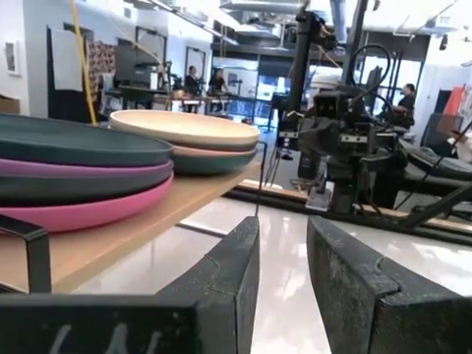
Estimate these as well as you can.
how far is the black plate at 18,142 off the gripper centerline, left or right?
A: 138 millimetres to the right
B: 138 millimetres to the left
B: 138 millimetres to the left
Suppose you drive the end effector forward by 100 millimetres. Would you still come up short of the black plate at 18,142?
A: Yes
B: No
B: No
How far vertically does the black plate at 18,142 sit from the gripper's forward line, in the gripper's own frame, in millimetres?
17 millimetres up
